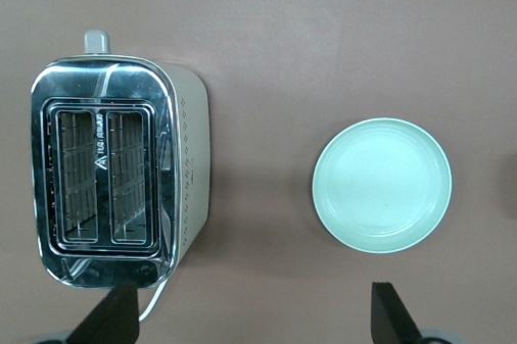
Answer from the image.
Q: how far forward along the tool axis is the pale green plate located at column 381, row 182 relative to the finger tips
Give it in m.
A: about 0.418 meters
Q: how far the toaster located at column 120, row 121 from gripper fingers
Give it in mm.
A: about 319 millimeters
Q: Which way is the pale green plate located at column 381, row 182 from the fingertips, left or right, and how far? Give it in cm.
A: right: 15.7 centimeters
